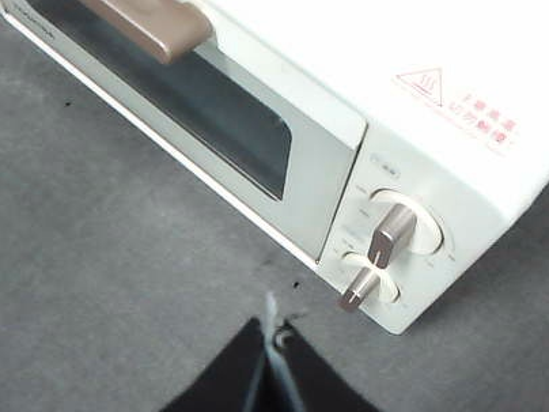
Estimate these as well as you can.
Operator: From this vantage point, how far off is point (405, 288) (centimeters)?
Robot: About 31.4 centimeters
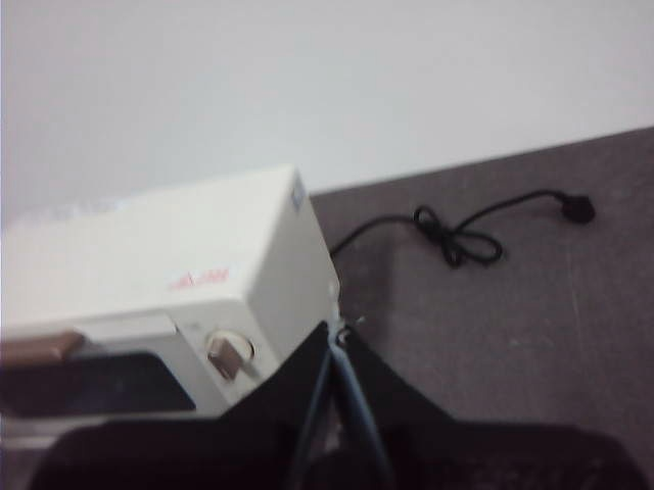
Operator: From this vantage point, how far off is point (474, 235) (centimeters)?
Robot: About 58.8 centimeters
